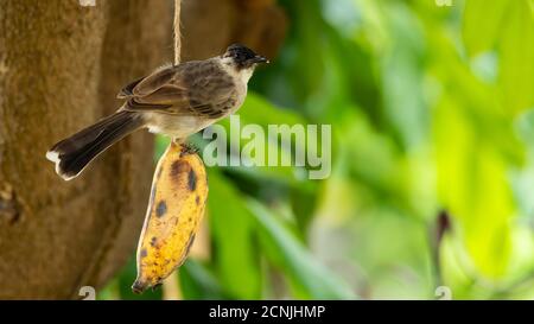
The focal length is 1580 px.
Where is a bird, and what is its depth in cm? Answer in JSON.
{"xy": [165, 106], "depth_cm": 128.9}
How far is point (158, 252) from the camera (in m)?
1.307
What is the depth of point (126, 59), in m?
1.808
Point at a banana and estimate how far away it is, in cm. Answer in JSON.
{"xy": [171, 215], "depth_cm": 130.1}
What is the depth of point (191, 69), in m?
1.298
